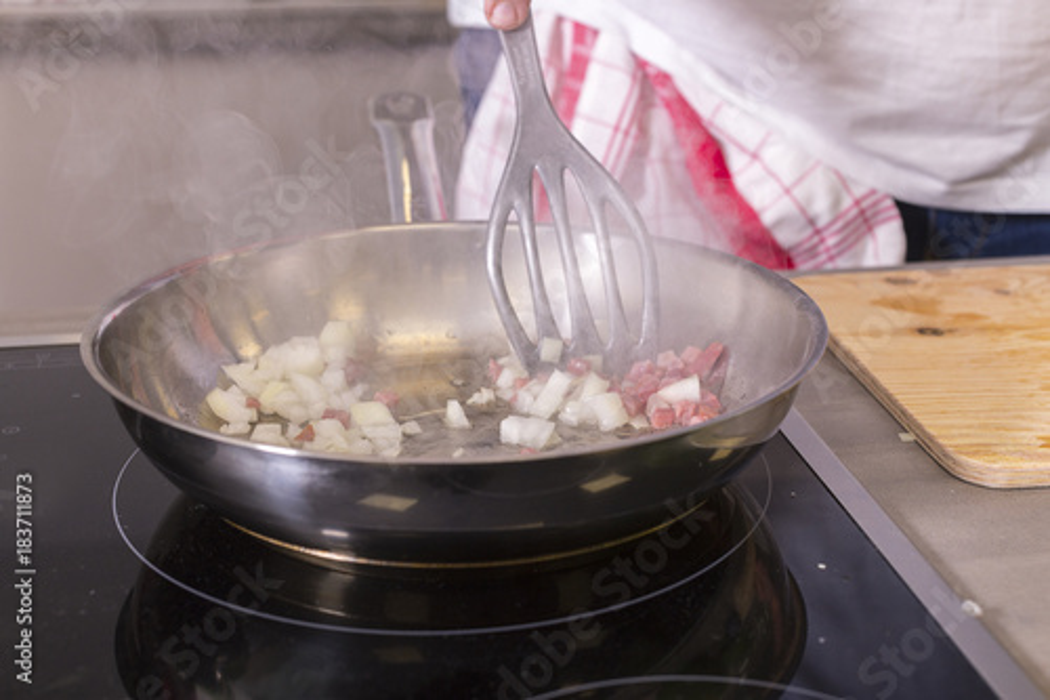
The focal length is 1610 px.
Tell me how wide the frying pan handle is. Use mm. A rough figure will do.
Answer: 27 mm
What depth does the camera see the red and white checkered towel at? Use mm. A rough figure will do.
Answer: 897 mm
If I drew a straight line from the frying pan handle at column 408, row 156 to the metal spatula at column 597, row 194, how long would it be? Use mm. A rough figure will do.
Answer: 184 mm
